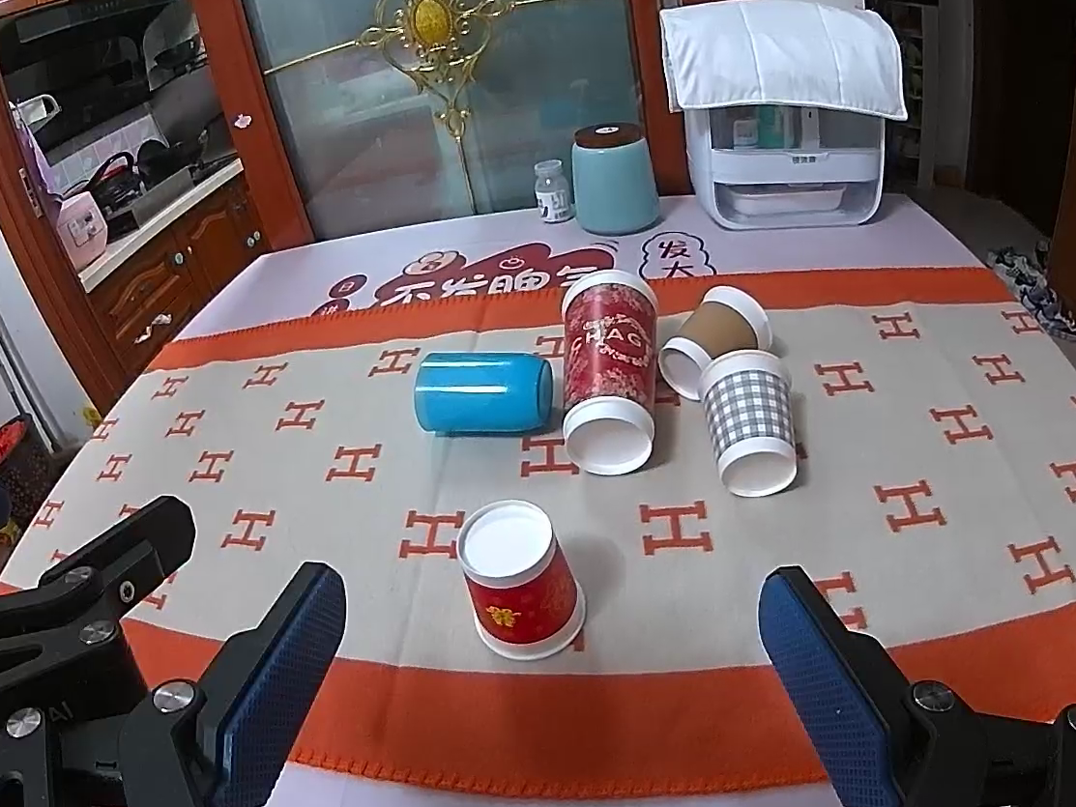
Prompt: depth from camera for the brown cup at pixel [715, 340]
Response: about 46.8 cm

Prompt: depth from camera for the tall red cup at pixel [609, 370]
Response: about 43.2 cm

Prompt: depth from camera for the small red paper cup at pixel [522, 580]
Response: about 30.4 cm

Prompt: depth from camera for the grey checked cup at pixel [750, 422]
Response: about 38.5 cm

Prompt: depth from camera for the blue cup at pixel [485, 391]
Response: about 46.9 cm

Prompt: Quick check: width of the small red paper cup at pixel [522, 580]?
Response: about 5.8 cm

